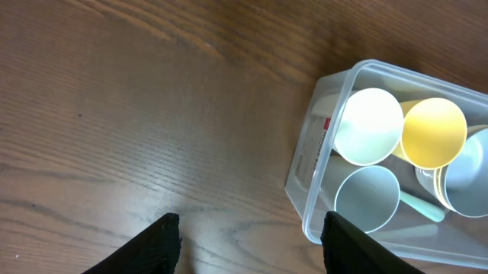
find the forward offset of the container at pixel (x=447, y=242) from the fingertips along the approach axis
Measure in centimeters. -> 17.5 cm
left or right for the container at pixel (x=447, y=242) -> right
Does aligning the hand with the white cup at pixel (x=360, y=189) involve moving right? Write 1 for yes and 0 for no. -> 1
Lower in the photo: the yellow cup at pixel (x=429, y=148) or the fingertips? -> the fingertips
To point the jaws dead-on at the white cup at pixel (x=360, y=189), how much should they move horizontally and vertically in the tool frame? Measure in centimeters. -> 13.6 cm right; 11.1 cm down
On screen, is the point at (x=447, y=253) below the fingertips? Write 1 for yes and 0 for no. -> 1
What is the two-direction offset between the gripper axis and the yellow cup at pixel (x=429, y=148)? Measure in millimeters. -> 203 mm right; 57 mm down
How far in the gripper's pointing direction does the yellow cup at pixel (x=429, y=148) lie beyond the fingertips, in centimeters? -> 16.8 cm
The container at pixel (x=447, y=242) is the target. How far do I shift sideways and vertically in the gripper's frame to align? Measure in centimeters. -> 28.5 cm right; 21.2 cm down
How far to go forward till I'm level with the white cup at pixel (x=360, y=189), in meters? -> 0.165 m
